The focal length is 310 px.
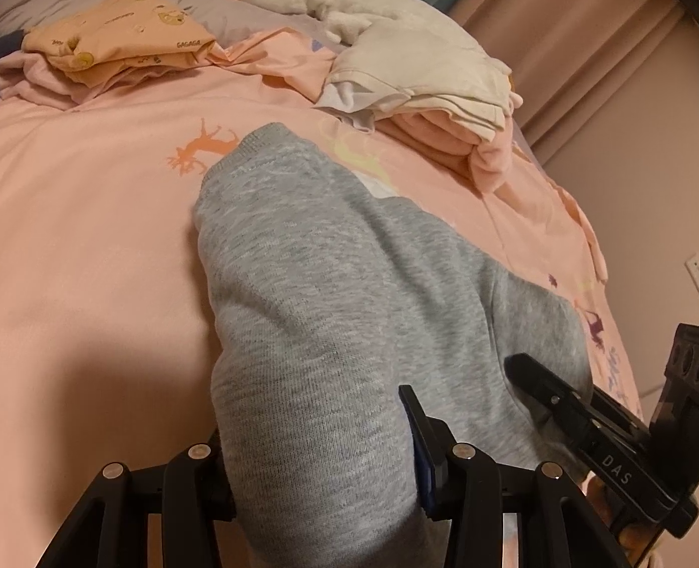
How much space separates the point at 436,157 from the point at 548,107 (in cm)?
126.0

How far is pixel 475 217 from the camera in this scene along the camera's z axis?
37.2 centimetres

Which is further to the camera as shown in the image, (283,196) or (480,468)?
(283,196)

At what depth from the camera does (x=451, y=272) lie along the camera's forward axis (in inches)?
6.34

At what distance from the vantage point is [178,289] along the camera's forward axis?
13.0 cm

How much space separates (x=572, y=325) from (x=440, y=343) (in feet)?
0.32

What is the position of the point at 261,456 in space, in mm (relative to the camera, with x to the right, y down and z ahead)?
(-22, 42, 66)

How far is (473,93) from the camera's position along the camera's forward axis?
312 millimetres

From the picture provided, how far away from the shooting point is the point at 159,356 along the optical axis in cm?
10.9

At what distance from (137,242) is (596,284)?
0.89m

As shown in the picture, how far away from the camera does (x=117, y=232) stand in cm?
12.7

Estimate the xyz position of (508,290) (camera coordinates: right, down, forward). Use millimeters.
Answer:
(102, 2, 179)

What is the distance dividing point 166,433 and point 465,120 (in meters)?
0.41

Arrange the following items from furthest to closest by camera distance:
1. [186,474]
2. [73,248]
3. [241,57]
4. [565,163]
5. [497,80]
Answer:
[565,163]
[497,80]
[241,57]
[73,248]
[186,474]

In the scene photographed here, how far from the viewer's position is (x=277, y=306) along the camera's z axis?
3.59 inches

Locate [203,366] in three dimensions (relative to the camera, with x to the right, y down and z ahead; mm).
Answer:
(-62, 34, 117)

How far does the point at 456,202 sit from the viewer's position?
366 mm

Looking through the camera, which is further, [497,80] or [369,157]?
[497,80]

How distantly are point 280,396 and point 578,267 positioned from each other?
727 millimetres

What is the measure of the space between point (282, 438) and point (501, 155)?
1.374 ft

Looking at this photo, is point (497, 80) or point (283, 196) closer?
point (283, 196)

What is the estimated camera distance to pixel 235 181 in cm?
12.3

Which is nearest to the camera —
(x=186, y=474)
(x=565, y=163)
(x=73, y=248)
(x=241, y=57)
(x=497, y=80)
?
(x=186, y=474)
